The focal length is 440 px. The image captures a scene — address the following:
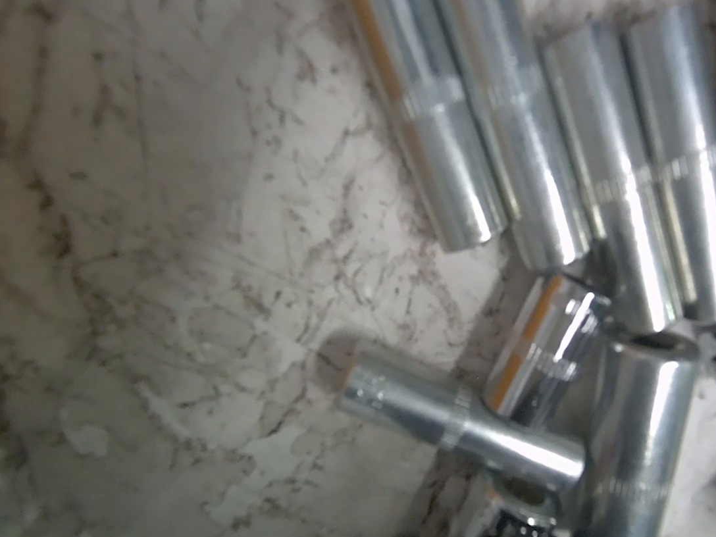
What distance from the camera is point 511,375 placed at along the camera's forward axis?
6.6 cm

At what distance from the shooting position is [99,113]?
77 millimetres

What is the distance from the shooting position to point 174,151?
0.253 ft

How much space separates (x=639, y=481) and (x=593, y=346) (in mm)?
23

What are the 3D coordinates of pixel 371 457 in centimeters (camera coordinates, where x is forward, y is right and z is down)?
(8.5, 0.3, 3.4)

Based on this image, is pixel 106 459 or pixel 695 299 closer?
pixel 695 299

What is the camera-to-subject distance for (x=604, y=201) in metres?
0.060

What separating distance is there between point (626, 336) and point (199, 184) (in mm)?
73

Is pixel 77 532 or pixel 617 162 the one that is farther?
pixel 77 532

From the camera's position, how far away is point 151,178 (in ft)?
0.257

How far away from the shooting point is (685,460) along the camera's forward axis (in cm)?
7.7

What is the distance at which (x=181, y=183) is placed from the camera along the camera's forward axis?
0.078m

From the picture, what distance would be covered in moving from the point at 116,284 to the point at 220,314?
0.016 m

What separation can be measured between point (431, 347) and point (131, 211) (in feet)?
0.170

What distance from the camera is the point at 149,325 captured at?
0.084 meters

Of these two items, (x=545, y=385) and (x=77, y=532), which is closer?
(x=545, y=385)

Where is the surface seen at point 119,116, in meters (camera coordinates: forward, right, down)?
(0.077, -0.033, -0.020)

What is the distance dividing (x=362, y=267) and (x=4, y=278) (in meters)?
0.056

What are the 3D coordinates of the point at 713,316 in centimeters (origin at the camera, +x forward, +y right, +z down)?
(6.1, 5.9, 0.7)

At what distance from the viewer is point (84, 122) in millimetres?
78

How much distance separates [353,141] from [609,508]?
0.073m
